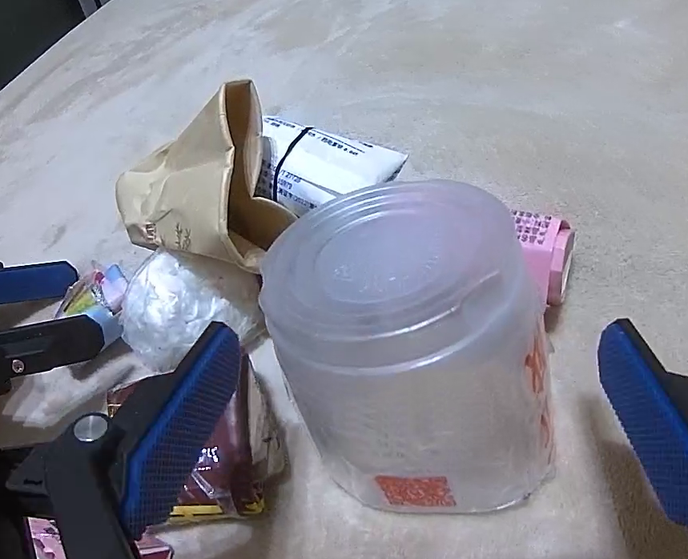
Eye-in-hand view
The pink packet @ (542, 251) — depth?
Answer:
136 millimetres
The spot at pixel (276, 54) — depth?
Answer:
316 millimetres
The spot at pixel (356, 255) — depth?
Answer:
106 millimetres
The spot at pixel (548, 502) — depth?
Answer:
119 millimetres
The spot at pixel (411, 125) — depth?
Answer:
230 millimetres
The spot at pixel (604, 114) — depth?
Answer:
193 millimetres
